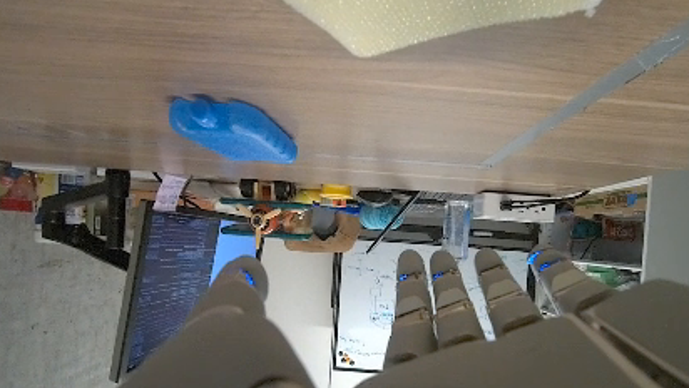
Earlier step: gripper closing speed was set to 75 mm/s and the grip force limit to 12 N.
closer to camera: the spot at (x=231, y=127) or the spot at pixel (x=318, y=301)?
spot at (x=231, y=127)

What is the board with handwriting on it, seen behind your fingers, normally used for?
Writing and drawing notes

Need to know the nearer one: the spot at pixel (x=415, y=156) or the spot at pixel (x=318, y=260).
spot at pixel (x=415, y=156)

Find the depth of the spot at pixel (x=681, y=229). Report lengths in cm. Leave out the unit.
131.1

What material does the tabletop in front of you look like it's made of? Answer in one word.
Wood

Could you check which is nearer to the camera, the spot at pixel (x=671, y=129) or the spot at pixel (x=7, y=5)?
spot at pixel (x=7, y=5)

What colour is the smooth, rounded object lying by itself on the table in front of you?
Blue

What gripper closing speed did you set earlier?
The gripper closing speed was set to 75 mm/s.

